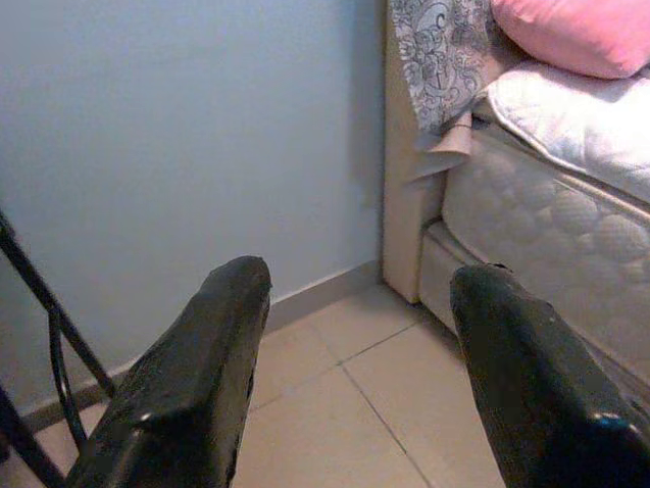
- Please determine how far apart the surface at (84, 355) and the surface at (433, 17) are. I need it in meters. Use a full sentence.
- The vector from the surface at (84, 355) to the surface at (433, 17) has a length of 0.822 m.
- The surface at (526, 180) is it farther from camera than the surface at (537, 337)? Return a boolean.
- true
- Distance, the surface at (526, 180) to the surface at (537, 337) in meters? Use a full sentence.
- Taking depth into account, the surface at (526, 180) and the surface at (537, 337) are 0.668 m apart.
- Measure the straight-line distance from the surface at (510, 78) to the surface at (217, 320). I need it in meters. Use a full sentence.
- In the real scene, the surface at (510, 78) and the surface at (217, 320) are separated by 0.760 m, point to point.
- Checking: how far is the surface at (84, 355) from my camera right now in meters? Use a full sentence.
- In camera coordinates, the surface at (84, 355) has a depth of 0.738 m.
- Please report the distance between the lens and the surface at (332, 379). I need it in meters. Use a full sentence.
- Looking through the camera, the surface at (332, 379) is about 0.936 m away.
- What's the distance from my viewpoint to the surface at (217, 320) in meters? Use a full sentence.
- Along the camera's viewing axis, the surface at (217, 320) is 0.071 m out.
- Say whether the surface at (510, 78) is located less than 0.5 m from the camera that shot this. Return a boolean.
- false
